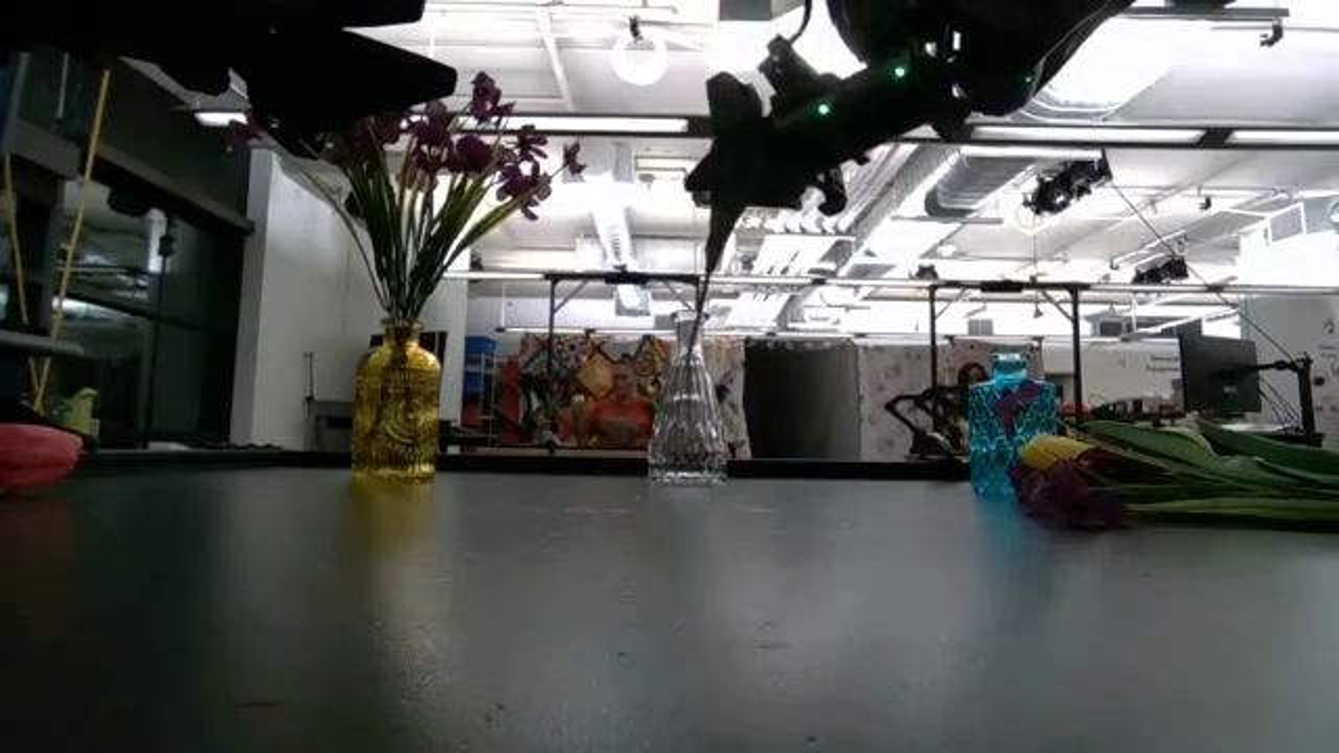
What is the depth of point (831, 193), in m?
0.582
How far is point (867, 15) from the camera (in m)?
0.482
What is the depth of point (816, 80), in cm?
51.2
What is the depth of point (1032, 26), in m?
0.433
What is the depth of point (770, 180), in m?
0.586
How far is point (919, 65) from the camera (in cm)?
46.2
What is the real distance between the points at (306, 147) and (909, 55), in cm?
38.0
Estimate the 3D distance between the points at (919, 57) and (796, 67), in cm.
9.4
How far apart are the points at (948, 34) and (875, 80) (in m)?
0.063
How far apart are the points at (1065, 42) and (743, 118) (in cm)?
21.3
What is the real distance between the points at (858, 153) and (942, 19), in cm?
10.0
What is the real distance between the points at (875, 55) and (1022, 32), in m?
0.103
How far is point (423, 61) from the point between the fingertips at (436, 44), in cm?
2.7
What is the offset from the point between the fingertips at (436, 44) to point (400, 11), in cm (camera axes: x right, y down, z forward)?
-0.2, 0.3, -3.0
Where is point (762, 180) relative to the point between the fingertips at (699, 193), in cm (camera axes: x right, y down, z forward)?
5.4, -0.8, -1.3
